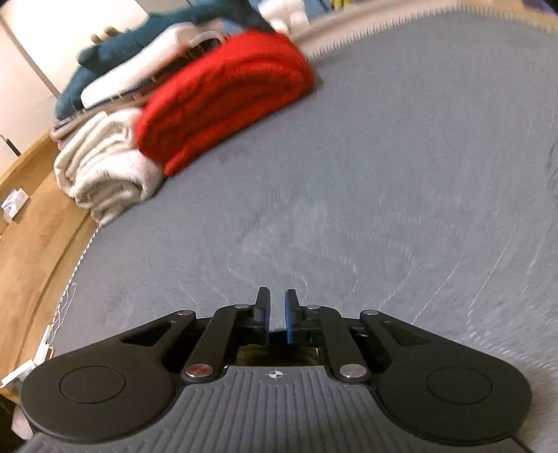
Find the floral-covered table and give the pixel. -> No floral-covered table in view, so I can't say.
Where in the image can you see the folded red blanket? -> (223, 94)
How far apart are the mattress at (383, 209) and point (465, 117) in real space, point to point? Round it. -> As the crow flies, the mattress at (383, 209) to point (465, 117) is 20 centimetres.
